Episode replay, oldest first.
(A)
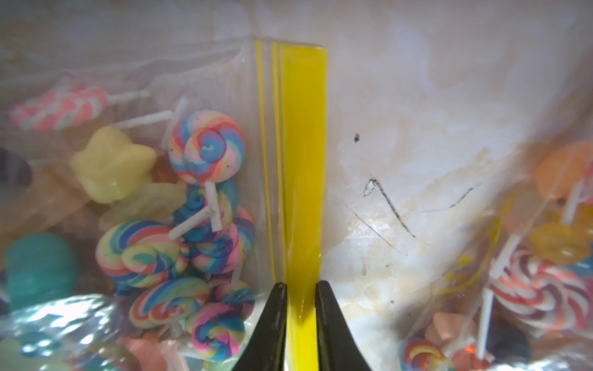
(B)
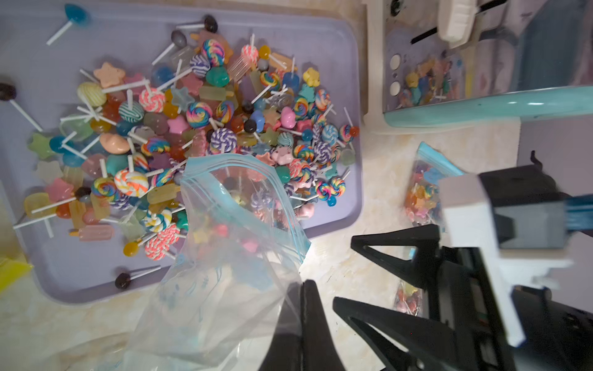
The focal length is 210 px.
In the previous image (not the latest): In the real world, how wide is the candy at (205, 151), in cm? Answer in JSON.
{"estimate_cm": 2.7}
